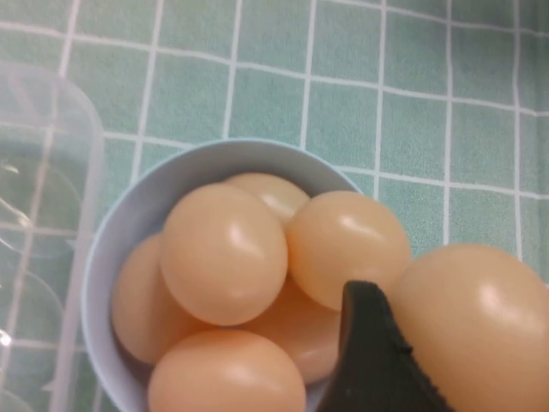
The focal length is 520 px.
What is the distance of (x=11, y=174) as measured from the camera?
231mm

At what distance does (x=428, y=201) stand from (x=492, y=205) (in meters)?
0.035

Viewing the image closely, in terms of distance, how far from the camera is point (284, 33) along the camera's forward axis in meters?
0.271

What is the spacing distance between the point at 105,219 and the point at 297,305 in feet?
0.252

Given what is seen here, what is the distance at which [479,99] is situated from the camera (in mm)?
283

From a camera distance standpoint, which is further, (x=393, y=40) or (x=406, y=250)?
(x=393, y=40)

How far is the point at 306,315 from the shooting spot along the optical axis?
197 millimetres

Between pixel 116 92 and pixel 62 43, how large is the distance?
1.38 inches

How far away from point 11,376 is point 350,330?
17.8 centimetres

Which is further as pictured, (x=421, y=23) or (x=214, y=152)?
(x=421, y=23)

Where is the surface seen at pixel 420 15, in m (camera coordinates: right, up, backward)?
(0.079, 0.107, -0.288)

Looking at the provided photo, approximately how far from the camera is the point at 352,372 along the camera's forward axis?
0.074 m

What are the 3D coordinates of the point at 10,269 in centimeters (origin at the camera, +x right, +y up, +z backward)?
(-11.2, -2.5, -22.2)

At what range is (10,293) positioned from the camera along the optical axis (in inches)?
8.65

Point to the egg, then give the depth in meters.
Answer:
(476,330), 0.105 meters

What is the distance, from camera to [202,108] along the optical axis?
0.832 feet

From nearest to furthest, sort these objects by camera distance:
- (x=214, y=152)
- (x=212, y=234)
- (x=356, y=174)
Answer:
1. (x=212, y=234)
2. (x=214, y=152)
3. (x=356, y=174)

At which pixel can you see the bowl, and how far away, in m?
(129, 233), 0.208 m

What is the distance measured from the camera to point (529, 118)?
28.5 centimetres
